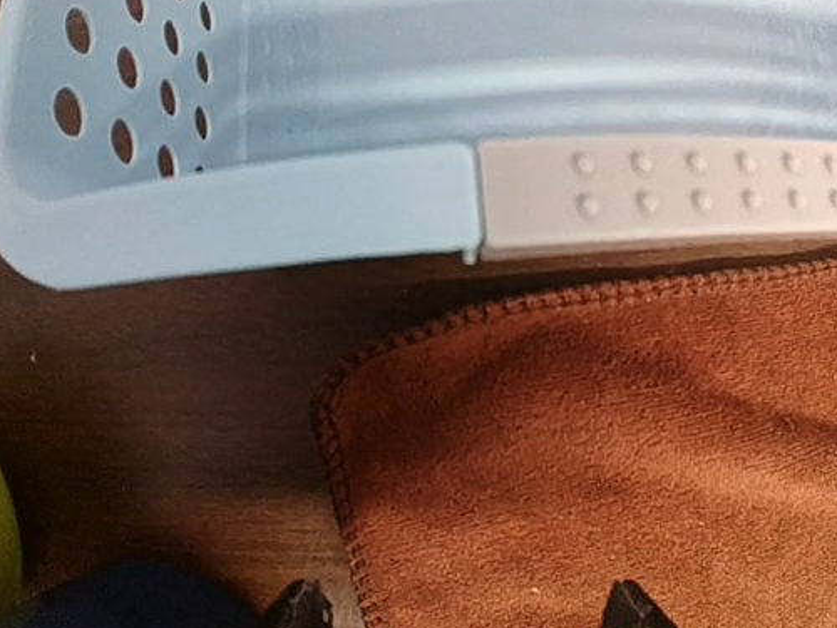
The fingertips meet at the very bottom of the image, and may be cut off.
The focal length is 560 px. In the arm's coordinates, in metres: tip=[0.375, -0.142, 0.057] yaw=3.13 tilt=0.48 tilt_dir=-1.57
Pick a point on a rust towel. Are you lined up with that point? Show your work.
Rust towel: at (749, 441)
Where the gripper would land: (463, 533)
Offset right in the image ≈ 0.080 m
Offset up in the image ≈ 0.022 m
Image right, in the arm's axes = (cos(yaw), sin(yaw)) = (cos(3.13), sin(3.13)) = (-1.000, 0.012)
Image up, in the arm's axes = (-sin(yaw), cos(yaw)) = (-0.012, -1.000)
Move = offset right × image right + offset up × image up = 0.080 × (-1.000, 0.012) + 0.022 × (-0.012, -1.000) = (-0.080, -0.021) m
Goal = tip + move = (0.375, -0.142) + (-0.080, -0.021) = (0.295, -0.163) m
Distance to move = √((-0.080)² + (-0.021)²) = 0.083 m
Lined up (within 0.02 m)? 0.083 ≥ 0.02, so no
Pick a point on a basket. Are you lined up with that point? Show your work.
Basket: at (235, 84)
Where the gripper would land: (463, 533)
Offset right in the image ≈ -0.061 m
Offset up in the image ≈ 0.118 m
Image right, in the arm's axes = (cos(yaw), sin(yaw)) = (cos(3.13), sin(3.13)) = (-1.000, 0.012)
Image up, in the arm's axes = (-sin(yaw), cos(yaw)) = (-0.012, -1.000)
Move = offset right × image right + offset up × image up = -0.061 × (-1.000, 0.012) + 0.118 × (-0.012, -1.000) = (0.060, -0.119) m
Goal = tip + move = (0.375, -0.142) + (0.060, -0.119) = (0.435, -0.261) m
Distance to move = √(0.060² + (-0.119)²) = 0.133 m
Lined up (within 0.02 m)? 0.133 ≥ 0.02, so no
